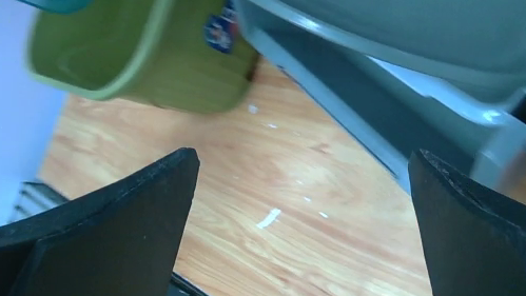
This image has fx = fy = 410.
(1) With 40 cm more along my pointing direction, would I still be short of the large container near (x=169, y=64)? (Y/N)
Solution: N.
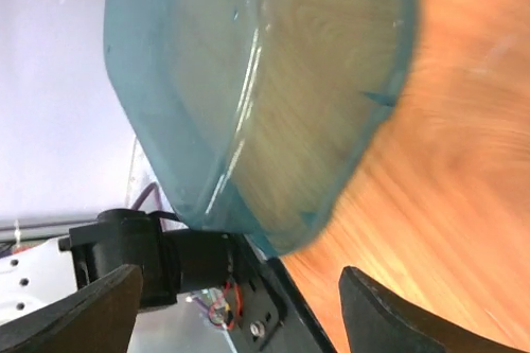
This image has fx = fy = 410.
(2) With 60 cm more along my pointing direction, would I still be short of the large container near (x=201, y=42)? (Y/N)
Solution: N.
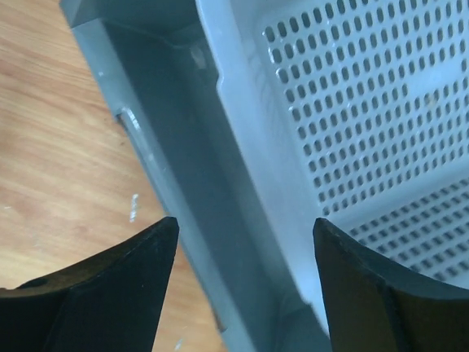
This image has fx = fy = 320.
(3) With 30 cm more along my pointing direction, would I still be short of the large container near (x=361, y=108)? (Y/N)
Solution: N.
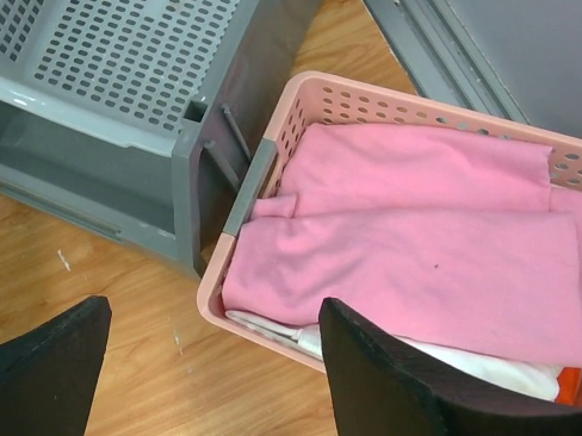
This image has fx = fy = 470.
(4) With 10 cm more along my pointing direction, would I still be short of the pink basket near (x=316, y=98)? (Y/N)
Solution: Y.
